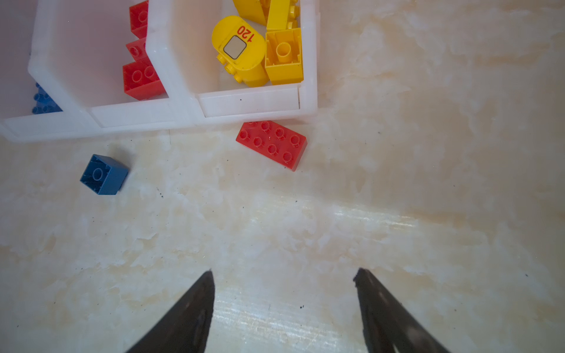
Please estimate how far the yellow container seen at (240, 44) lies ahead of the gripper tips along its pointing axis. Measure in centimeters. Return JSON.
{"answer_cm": 15.7}
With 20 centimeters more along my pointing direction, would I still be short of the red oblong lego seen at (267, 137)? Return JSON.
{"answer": false}
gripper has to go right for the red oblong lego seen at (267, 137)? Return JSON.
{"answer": false}
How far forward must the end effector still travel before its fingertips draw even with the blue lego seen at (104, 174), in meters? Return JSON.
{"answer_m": 0.131}
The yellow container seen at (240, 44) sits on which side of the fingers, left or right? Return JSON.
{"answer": "left"}
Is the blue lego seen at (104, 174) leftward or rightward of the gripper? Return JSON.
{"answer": "left"}
